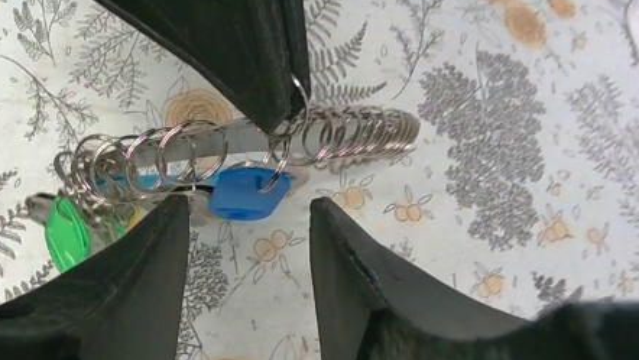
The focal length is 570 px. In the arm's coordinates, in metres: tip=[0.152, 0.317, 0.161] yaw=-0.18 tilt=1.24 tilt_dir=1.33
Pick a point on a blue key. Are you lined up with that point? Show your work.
Blue key: pixel (237, 198)
Going straight down, the gripper lands at: (197, 279)
Error right in the image: about 0.000 m
Error up in the image: about 0.007 m
Image right, in the arm's axes = (cos(yaw), sin(yaw)) = (cos(-0.18), sin(-0.18)) = (0.984, -0.179)
Image up, in the arm's axes = (-sin(yaw), cos(yaw)) = (0.179, 0.984)
Move = error right * image right + error up * image up = 0.000 * (0.984, -0.179) + 0.007 * (0.179, 0.984) = (0.001, 0.007) m
Goal = tip + move = (0.152, 0.317) + (0.001, 0.007) = (0.153, 0.324) m
Distance to move = sqrt(0.001^2 + 0.007^2) = 0.007 m
Lined up (within 0.02 m)? 0.007 < 0.02, so yes
